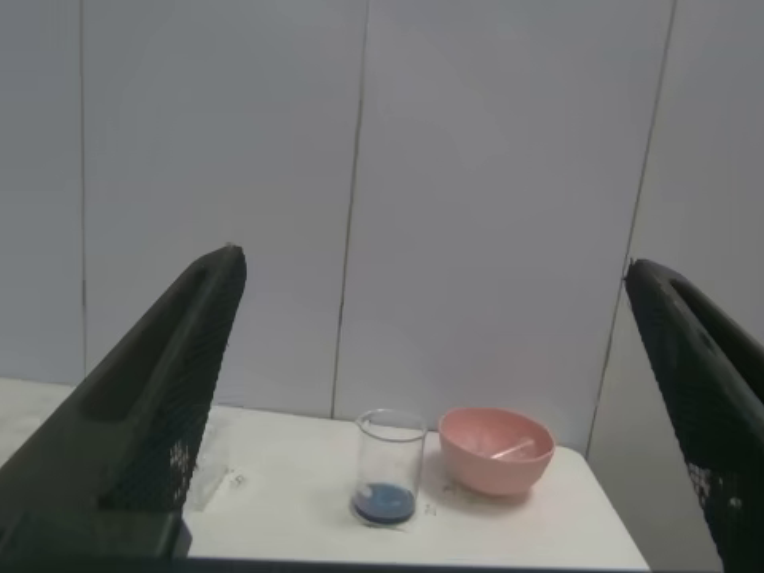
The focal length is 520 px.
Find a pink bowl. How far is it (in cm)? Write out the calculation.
Location: (479, 430)
Edges: (443, 451), (553, 451)
Size in the image = 553 - 443 = 110 px
Physical size ≈ 14.4 cm
Depth = focal length · physical size / size in the image = 520 · 14.4 / 110 = 68.1 cm
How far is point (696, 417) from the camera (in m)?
0.093
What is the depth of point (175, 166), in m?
0.746
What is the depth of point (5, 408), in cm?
74.9
